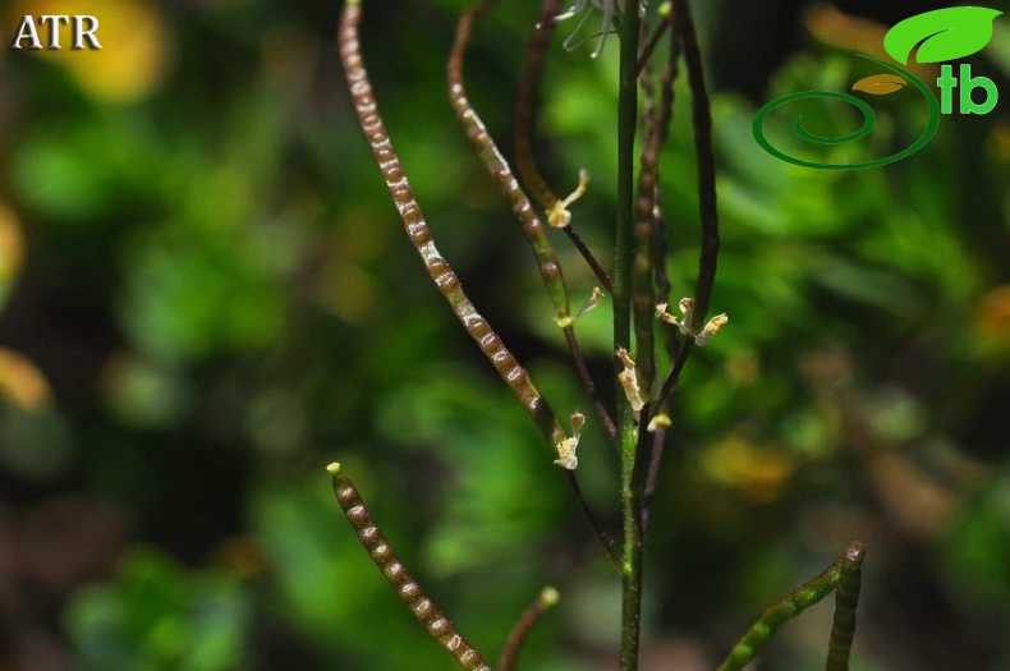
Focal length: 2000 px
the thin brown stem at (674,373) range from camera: 0.17 m
